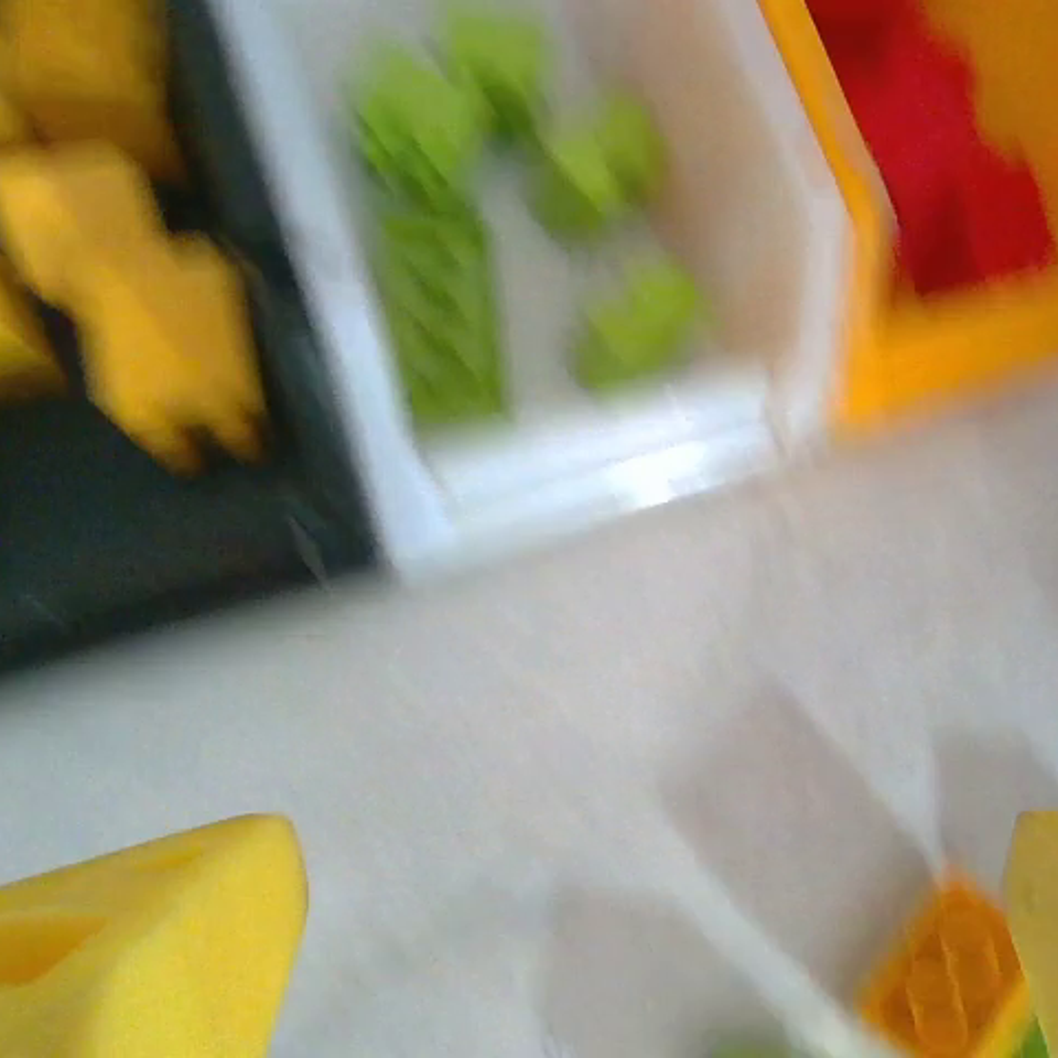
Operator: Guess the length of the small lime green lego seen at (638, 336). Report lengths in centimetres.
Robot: 4.2
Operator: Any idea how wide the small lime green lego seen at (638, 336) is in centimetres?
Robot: 2.6
